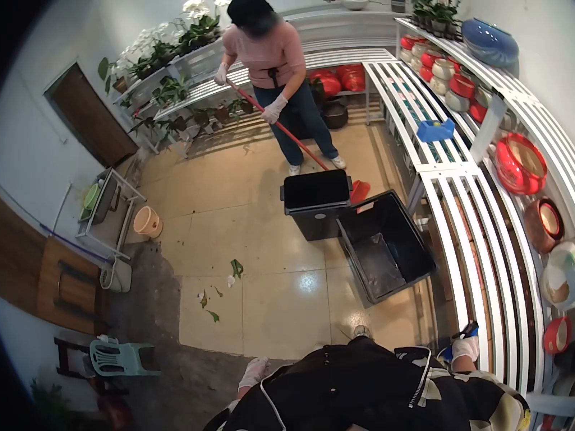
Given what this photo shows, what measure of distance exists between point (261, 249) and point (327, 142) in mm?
954

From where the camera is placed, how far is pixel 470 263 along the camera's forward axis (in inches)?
22.00

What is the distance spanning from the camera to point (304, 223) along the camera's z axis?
1246 mm

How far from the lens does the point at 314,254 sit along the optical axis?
1454 millimetres

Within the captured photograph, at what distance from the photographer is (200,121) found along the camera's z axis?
1.93m

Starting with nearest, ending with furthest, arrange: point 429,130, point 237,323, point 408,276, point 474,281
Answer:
point 474,281 < point 429,130 < point 408,276 < point 237,323

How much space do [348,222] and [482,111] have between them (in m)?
1.03

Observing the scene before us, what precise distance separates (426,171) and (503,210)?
40.0 centimetres

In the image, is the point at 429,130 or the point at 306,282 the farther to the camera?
the point at 306,282

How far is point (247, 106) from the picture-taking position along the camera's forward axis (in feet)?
6.30

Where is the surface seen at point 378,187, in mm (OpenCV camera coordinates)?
(671, -208, 1517)

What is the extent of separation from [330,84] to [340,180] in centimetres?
119.4

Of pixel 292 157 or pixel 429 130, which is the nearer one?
pixel 429 130

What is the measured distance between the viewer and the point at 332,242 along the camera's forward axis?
4.751 feet

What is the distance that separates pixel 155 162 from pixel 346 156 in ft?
7.84

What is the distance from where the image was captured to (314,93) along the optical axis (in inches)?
65.01

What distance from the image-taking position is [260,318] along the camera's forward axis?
132.6 cm

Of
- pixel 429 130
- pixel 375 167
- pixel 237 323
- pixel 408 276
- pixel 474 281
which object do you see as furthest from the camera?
pixel 375 167

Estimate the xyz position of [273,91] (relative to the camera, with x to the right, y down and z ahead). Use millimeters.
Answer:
(-110, -788, 1248)

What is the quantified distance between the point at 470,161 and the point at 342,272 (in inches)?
39.77

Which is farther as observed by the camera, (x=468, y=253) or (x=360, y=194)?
(x=360, y=194)

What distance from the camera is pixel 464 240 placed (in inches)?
23.98

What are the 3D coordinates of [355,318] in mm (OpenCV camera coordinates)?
(394, 624, 1178)
